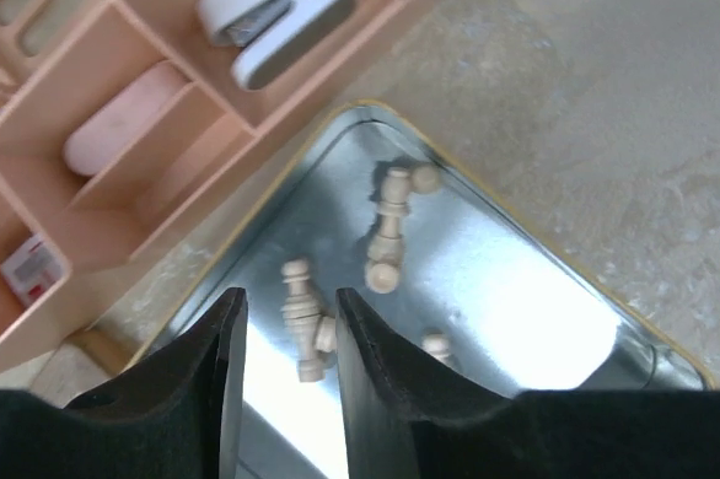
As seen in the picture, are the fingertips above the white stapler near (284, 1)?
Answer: nope
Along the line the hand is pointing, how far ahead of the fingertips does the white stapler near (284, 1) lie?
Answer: ~12.7 cm
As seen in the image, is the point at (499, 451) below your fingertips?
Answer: yep
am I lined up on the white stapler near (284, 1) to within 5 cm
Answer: yep
